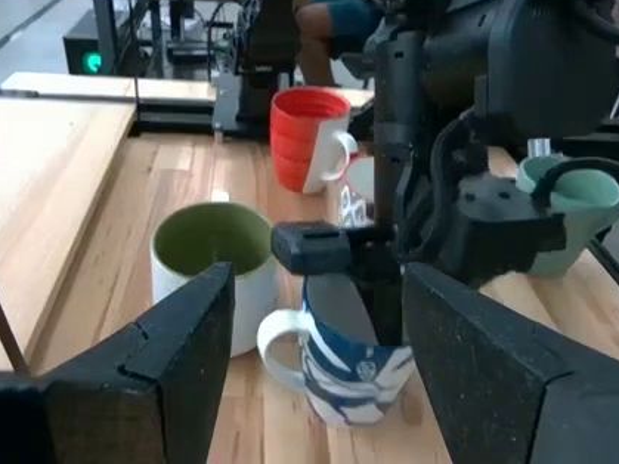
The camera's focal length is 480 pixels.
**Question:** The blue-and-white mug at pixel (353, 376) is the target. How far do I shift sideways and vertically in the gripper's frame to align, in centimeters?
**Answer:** right 3.2, then down 13.9

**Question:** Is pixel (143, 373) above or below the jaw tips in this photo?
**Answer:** below

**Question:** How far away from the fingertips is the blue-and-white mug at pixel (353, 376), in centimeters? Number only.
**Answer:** 19.7

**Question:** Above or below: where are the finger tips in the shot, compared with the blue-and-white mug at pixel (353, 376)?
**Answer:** above

